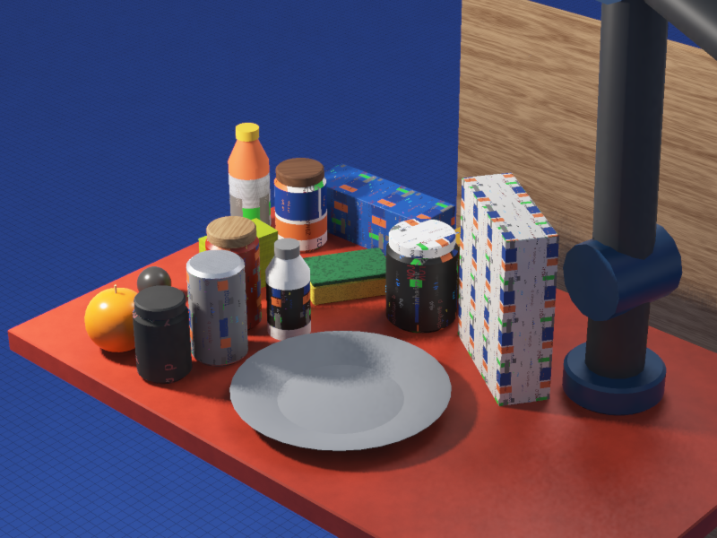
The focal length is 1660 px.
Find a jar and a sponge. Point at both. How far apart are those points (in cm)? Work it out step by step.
Jar: pixel (421, 275), depth ≈ 193.3 cm
Sponge: pixel (347, 275), depth ≈ 203.7 cm
Offset across the image ≈ 8.7 cm
Depth offset = 203.7 − 193.3 = 10.4 cm
Distance = √(offset across the image² + depth offset²) = √(8.7² + 10.4²) = 13.6 cm
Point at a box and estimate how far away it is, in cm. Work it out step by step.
Position in the image: (507, 288)
Edge pixels: (505, 404), (511, 173)
Size in the image = √((511 − 505)² + (404 − 173)²) = 231 px
Actual size ≈ 26.1 cm
Depth = focal length × actual size / size in the image = 1660 × 26.1 / 231 = 187.6 cm
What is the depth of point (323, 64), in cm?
477.2
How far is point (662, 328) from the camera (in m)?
2.423
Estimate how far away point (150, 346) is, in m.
1.852
